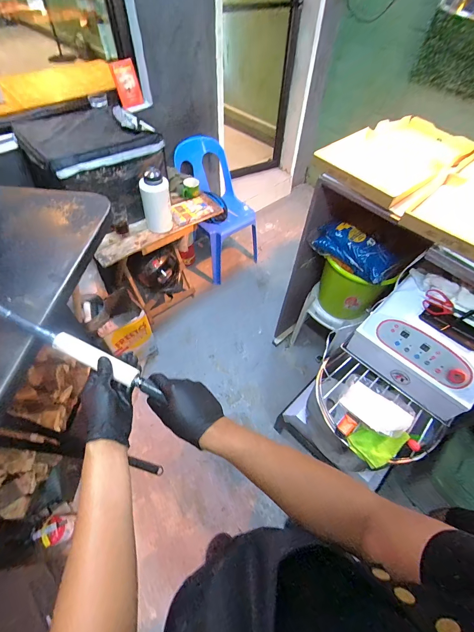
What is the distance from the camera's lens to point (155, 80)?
1.506 m

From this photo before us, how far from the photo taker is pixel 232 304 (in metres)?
2.054

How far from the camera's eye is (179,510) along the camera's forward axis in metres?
1.352

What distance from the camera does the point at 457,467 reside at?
1208 millimetres

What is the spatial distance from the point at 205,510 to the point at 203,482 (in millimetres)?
118

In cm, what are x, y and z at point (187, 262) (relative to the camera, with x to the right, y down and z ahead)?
(-36.6, -39.6, 218.7)

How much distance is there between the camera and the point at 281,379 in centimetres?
175.6

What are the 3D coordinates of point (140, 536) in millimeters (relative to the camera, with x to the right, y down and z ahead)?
(-426, 978, 1307)

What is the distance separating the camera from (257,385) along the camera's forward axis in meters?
1.715

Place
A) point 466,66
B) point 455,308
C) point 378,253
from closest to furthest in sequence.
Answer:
point 455,308 < point 378,253 < point 466,66

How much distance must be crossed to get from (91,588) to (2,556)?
3.600ft

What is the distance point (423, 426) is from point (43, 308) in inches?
43.68

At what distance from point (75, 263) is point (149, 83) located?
4.536ft

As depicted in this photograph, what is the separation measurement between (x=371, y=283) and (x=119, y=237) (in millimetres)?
1130

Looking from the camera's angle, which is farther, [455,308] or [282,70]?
[282,70]

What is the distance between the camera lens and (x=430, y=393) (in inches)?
35.03

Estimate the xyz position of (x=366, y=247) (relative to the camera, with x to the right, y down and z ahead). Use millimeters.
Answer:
(500, -263, 1135)

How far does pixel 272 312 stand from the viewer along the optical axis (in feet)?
6.548

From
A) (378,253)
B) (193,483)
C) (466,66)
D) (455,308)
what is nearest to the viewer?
(455,308)

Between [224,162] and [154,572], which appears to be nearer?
[154,572]

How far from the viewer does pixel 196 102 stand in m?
1.703

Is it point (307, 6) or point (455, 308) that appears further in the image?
point (307, 6)

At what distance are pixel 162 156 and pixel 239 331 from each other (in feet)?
3.534
